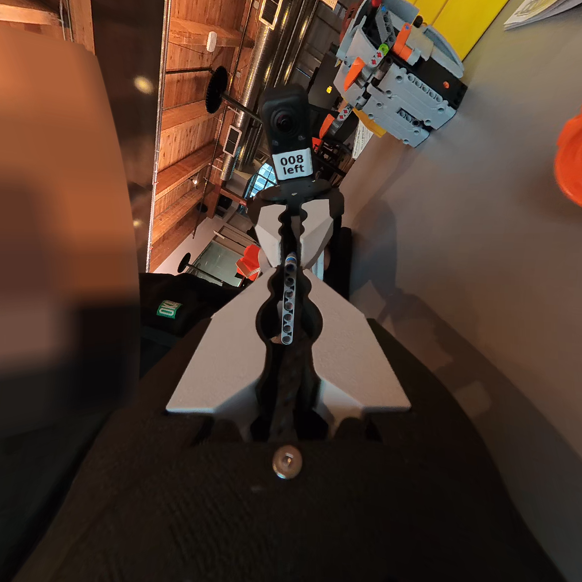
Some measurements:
Between the spot at x=537, y=131 and the spot at x=9, y=460, the nearer to the camera turns out to be the spot at x=537, y=131.
From the viewpoint of this photo, the spot at x=452, y=248 is 14.6 cm away.
Comparing the spot at x=387, y=304 with the spot at x=344, y=385, the object at greater depth is the spot at x=387, y=304.
Taking depth into account, the spot at x=9, y=460 and the spot at x=344, y=385 are 29.0 cm apart.
The spot at x=387, y=304 and the spot at x=366, y=44 are 22.0 cm apart.
Along the camera's viewing axis, the spot at x=467, y=122 is 20.1 cm out.
